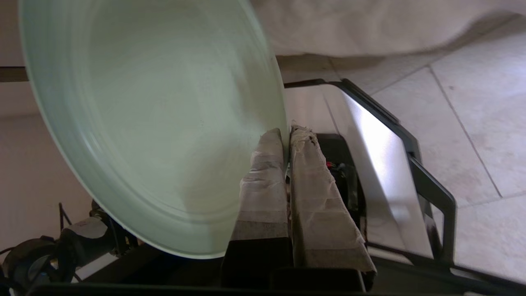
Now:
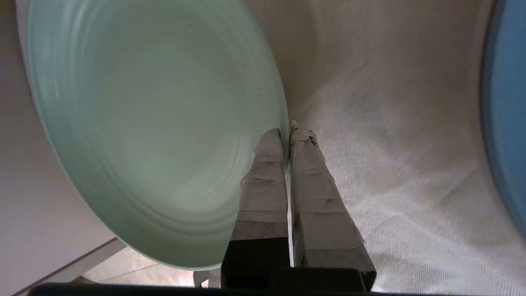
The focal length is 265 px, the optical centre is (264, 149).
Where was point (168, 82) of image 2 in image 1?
out of view
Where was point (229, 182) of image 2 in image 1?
out of view
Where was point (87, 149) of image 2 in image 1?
out of view
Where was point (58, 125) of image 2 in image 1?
out of view
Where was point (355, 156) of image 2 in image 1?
out of view
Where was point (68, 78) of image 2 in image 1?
out of view
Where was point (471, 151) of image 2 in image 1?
out of view
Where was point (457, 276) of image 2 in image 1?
out of view
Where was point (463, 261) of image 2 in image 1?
out of view
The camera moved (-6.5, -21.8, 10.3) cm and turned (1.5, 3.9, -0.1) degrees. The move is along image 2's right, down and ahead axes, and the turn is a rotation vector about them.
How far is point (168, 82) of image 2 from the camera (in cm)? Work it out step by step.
Match in image 1: out of view, so can't triangulate
Depth ≈ 17.6 cm
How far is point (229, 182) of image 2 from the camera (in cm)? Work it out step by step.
Match in image 1: out of view, so can't triangulate
Depth ≈ 18.5 cm
